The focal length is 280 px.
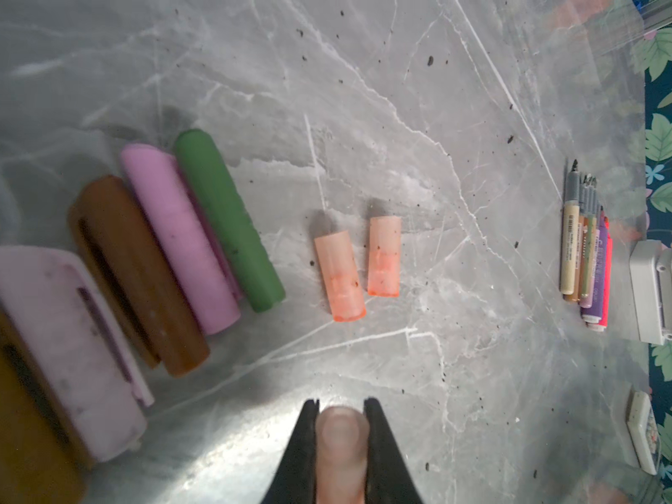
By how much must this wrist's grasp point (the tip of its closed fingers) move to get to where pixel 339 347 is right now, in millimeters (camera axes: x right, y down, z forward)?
(0, -9, 39)

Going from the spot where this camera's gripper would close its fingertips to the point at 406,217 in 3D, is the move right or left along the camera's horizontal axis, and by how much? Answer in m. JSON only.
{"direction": "right", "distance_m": 0.038}

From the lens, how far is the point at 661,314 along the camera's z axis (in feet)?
1.315

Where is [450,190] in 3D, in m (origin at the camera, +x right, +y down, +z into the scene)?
(0.074, -0.037, 0.179)

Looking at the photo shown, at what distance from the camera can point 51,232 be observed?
0.082 m

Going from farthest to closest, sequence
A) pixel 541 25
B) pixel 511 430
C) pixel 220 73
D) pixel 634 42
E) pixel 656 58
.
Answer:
1. pixel 656 58
2. pixel 634 42
3. pixel 541 25
4. pixel 511 430
5. pixel 220 73

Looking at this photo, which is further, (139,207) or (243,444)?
(243,444)

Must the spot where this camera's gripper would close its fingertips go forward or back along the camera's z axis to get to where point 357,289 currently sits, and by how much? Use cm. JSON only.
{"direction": "forward", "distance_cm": 2.8}

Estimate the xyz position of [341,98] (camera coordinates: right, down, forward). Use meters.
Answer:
(0.003, -0.068, 0.135)

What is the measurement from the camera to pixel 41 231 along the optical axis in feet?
0.266

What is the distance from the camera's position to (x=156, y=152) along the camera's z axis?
0.284 feet

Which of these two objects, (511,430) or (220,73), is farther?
(511,430)

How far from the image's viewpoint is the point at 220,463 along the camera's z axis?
10.5cm

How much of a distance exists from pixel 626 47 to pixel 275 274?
0.605 metres

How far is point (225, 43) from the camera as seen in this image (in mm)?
108

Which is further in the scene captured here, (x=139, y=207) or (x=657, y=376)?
(x=657, y=376)

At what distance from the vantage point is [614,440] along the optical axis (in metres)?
0.355

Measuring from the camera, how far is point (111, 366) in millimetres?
81

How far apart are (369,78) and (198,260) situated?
11.8cm

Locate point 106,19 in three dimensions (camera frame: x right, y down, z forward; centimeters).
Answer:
(-7.0, -6.7, 9.0)

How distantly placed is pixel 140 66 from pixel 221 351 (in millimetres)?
94

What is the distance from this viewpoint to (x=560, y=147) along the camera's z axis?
0.894ft

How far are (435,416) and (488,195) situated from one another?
0.145 m

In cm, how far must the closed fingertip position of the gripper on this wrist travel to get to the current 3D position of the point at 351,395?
4.5

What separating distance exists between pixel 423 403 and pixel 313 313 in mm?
92

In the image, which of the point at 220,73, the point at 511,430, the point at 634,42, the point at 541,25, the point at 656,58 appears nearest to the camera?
the point at 220,73

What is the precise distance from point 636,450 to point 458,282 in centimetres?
49.2
